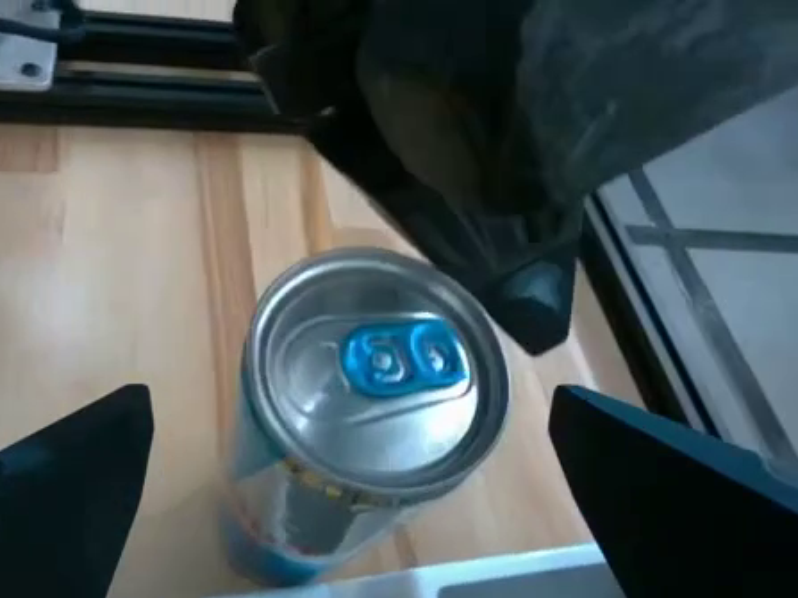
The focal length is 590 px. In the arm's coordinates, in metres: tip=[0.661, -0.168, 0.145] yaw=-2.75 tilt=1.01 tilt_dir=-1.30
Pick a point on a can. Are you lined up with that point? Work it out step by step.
Can: at (372, 407)
Where the gripper would land if lowered straight down: (368, 417)
Gap right in the image ≈ 0.000 m
Gap up in the image ≈ 0.001 m
Image right, in the arm's axes = (cos(yaw), sin(yaw)) = (cos(-2.75), sin(-2.75)) = (-0.924, -0.382)
Image up, in the arm's axes = (-sin(yaw), cos(yaw)) = (0.382, -0.924)
Move = gap right · image right + gap up · image up = 0.000 · (-0.924, -0.382) + 0.001 · (0.382, -0.924) = (0.000, -0.001) m
Goal = tip + move = (0.661, -0.168) + (0.000, -0.001) = (0.661, -0.169) m
Length of the move = √(0.000² + (-0.001)²) = 0.001 m
Lined up (within 0.02 m)? 0.001 < 0.02, so yes
